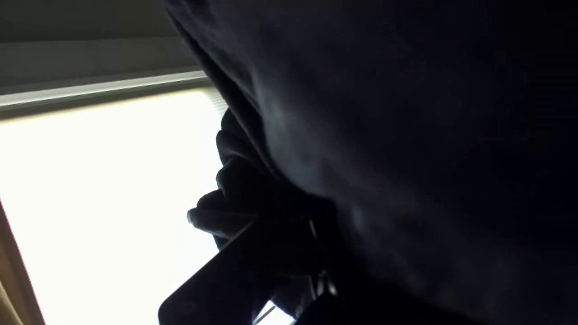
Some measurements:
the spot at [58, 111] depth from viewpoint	98.1 cm
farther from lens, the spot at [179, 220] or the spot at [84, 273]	the spot at [179, 220]
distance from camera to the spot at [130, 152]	107.8 cm
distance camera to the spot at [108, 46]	106.0 cm
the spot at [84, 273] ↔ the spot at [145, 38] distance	77.6 cm
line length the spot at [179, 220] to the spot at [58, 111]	48.7 cm
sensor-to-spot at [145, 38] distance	114.9 cm
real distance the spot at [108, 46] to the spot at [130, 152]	34.5 cm
